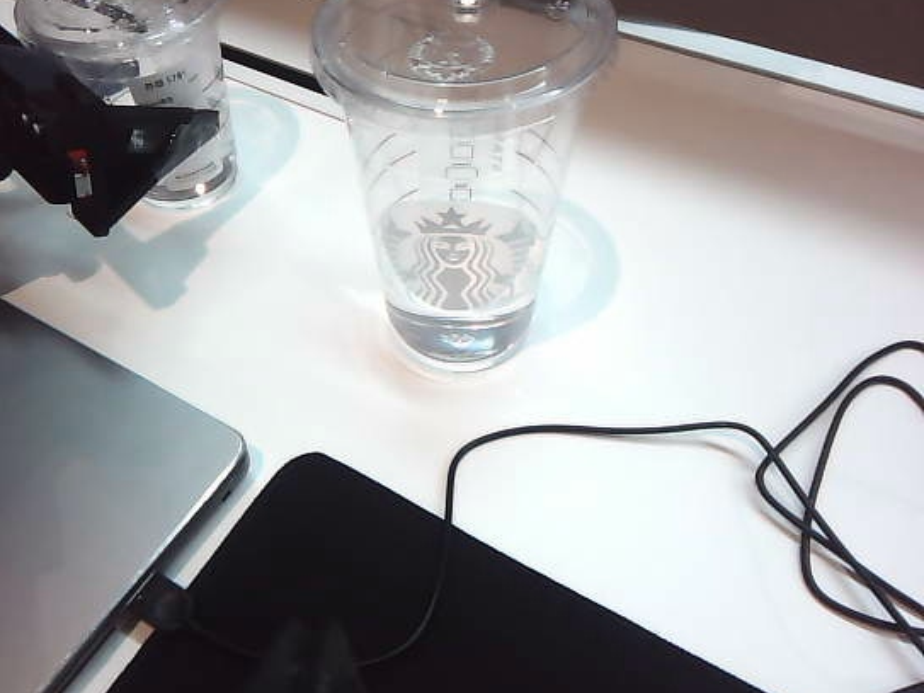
Question: If the end effector travels 12 inches straight along where it's pointed, does it stop short of the laptop near (x=17, y=477)? Write 1 for yes and 0 for no.
Answer: 0

Question: What's the remaining forward stroke to the taller cup near (x=460, y=58)? Roughly is fine.
Answer: Approximately 7 inches.

Question: From the end effector's own viewpoint, up or down to point at the taller cup near (x=460, y=58)?
Answer: Up.

Question: is the gripper right of the laptop near (x=17, y=477)
Write 1 for yes and 0 for no.
Answer: 1

Question: what sideways move puts the gripper in line with the taller cup near (x=460, y=58)? Roughly is fine.
Answer: 1 inch to the right.

